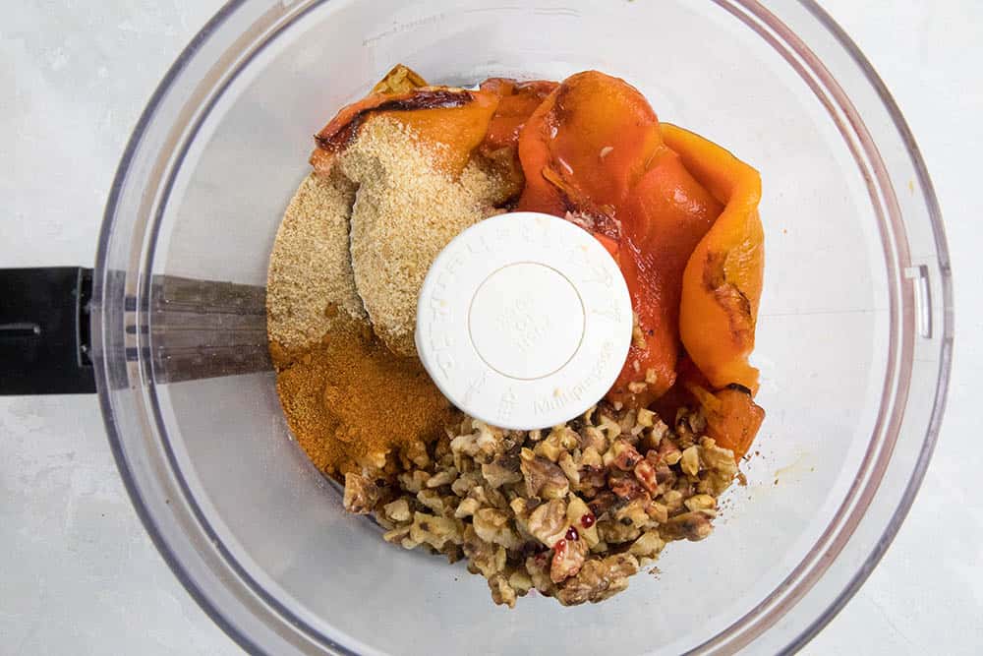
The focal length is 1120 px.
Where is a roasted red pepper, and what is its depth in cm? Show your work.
Position in the image: (621, 207)
Edge pixels: (577, 74), (674, 378)
Size in pixels = sqrt((674 - 577)^2 + (378 - 74)^2) = 319 px
Real size ≈ 8.5 cm
Depth = focal length * real size / size in pixels = 1120 * 8.5 / 319 = 29.8 cm
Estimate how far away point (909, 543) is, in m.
0.366
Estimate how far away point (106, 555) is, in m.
0.359
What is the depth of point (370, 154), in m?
0.297
